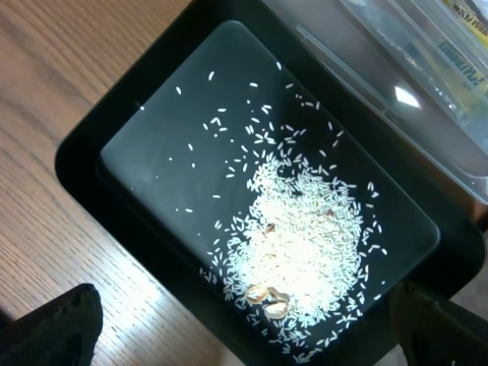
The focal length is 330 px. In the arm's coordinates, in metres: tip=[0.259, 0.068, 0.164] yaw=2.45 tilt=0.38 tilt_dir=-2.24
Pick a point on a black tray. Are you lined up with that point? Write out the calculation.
Black tray: pixel (137, 215)
Going straight down, the gripper lands at: (244, 208)
Gap right in the image: about -0.088 m
Gap up in the image: about -0.007 m
Image right, in the arm's axes = (cos(yaw), sin(yaw)) = (cos(2.45), sin(2.45)) = (-0.770, 0.638)
Image up, in the arm's axes = (-sin(yaw), cos(yaw)) = (-0.638, -0.770)
Move = gap right * image right + gap up * image up = -0.088 * (-0.770, 0.638) + (-0.007) * (-0.638, -0.770) = (0.072, -0.051) m
Goal = tip + move = (0.259, 0.068) + (0.072, -0.051) = (0.331, 0.017) m
Distance to move = sqrt(0.072^2 + (-0.051)^2) = 0.088 m
Lined up (within 0.02 m)? 0.088 >= 0.02, so no
